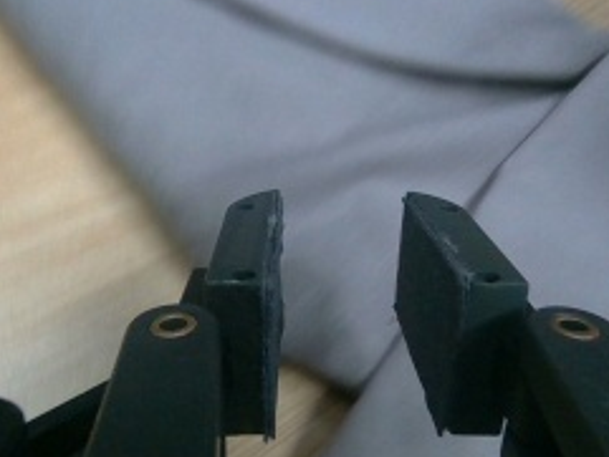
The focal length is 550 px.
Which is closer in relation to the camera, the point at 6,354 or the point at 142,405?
the point at 142,405

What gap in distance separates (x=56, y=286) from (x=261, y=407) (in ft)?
0.278

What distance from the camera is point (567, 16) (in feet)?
0.794

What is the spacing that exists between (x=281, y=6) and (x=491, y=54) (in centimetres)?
8.5

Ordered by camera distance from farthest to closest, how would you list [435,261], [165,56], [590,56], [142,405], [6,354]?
[590,56] → [165,56] → [6,354] → [435,261] → [142,405]

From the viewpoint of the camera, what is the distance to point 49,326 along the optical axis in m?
0.135

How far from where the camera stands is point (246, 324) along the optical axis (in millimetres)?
75

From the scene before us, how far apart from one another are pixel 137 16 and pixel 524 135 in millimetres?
144

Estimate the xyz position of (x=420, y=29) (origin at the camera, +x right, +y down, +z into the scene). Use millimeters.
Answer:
(46, -79, 216)

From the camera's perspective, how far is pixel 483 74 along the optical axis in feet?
0.691

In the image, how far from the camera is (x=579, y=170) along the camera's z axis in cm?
19.8

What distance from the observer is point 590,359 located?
0.209 feet

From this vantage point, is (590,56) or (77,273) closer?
(77,273)

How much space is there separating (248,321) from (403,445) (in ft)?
0.265

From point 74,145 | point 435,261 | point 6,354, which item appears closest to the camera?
point 435,261

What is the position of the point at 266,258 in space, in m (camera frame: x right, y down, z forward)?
(-0.006, 0.004, 0.081)

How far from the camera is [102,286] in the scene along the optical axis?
5.62 inches

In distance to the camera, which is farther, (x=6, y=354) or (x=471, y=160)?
(x=471, y=160)

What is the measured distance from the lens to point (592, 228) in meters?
0.186

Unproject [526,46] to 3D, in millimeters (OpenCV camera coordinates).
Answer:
(90, -74, 223)

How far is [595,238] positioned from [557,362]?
0.138m

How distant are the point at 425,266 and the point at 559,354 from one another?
0.027 meters

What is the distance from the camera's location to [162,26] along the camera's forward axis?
18.9cm
